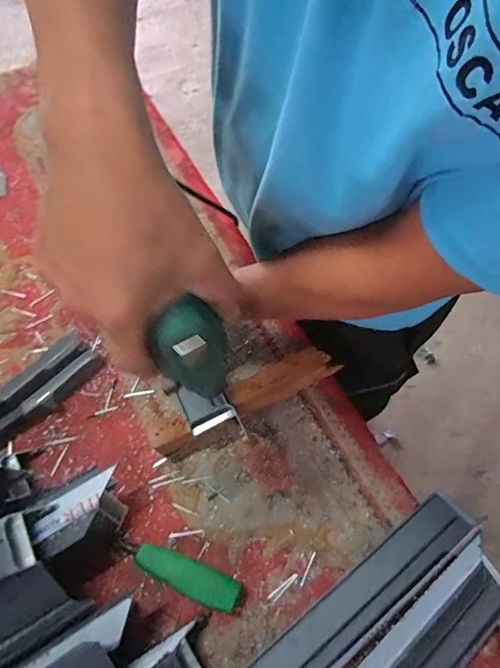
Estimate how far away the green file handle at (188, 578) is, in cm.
42.4
